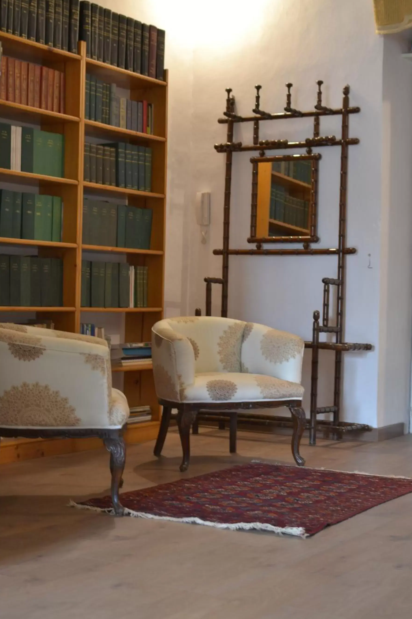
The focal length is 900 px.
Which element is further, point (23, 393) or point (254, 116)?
point (254, 116)

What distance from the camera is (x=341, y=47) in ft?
19.7

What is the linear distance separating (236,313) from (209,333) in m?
1.19

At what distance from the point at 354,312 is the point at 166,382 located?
5.58 feet

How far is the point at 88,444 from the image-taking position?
530 centimetres

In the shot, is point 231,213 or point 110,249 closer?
point 110,249

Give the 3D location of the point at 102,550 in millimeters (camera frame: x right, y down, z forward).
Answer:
(-357, 832, 3086)

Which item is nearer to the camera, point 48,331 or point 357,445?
point 48,331

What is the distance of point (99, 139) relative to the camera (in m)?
5.64

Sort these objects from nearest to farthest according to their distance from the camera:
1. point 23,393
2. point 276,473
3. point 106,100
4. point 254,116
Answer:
point 23,393
point 276,473
point 106,100
point 254,116

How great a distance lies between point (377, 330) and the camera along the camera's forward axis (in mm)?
5804

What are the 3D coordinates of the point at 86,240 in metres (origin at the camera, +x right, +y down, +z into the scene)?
(-0.70, -0.40, 5.25)

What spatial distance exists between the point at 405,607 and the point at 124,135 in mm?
3761

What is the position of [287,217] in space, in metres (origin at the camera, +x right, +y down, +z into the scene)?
(0.55, -0.63, 6.15)

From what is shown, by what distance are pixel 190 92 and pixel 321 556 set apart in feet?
14.1

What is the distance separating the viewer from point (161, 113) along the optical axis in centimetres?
572

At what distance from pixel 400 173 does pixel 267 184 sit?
0.90 metres

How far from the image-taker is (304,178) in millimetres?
6093

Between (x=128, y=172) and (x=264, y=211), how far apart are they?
116 cm

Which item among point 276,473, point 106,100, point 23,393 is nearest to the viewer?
point 23,393

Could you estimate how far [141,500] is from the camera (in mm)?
3838

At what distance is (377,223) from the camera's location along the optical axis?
581 centimetres

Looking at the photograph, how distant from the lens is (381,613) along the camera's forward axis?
8.15ft
